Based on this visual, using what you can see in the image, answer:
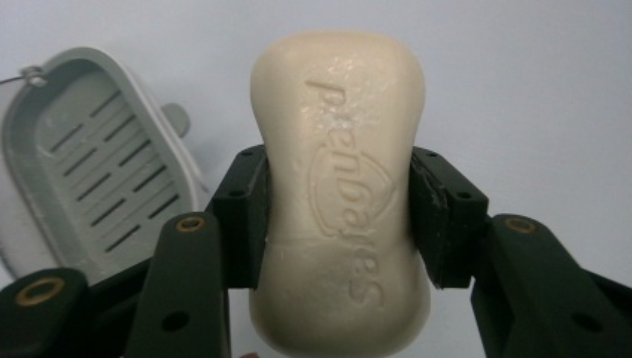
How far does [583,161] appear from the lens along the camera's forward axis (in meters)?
0.212

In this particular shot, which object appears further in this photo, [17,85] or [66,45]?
[66,45]

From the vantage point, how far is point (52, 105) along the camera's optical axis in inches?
6.86

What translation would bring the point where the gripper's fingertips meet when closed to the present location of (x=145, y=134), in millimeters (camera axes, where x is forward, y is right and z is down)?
(56, -92, -18)

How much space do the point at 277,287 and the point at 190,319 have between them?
1.21 inches

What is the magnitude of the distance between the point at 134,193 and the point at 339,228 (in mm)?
134

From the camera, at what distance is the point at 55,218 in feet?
0.546

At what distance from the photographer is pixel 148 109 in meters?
0.151

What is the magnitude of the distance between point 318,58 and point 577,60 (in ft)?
0.789

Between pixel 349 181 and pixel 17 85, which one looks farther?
pixel 17 85

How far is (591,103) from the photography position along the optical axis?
0.219 m

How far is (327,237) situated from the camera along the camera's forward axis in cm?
7.4

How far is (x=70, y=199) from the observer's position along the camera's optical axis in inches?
6.76

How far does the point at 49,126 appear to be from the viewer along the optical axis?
0.576ft

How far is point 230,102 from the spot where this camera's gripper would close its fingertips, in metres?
0.128

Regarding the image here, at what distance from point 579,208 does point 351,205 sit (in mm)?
209

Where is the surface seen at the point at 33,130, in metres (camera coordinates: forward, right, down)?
(0.175, -0.154, -0.027)

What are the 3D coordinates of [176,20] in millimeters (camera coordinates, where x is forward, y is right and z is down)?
(219, -95, -109)

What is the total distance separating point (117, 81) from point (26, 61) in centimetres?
11.1

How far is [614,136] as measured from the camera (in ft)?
0.708

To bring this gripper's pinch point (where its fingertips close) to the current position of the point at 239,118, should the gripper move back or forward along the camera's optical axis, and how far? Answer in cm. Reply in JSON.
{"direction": "forward", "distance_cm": 10.2}

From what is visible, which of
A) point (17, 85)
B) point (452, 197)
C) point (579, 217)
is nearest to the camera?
point (452, 197)

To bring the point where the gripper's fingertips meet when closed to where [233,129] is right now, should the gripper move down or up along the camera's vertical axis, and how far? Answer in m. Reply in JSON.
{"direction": "up", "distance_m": 0.028}

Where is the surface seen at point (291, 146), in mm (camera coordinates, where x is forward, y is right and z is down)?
(76, -6, -8)

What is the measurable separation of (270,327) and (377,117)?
5.7 cm

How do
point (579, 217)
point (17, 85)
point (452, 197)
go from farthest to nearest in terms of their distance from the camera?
point (579, 217) > point (17, 85) > point (452, 197)
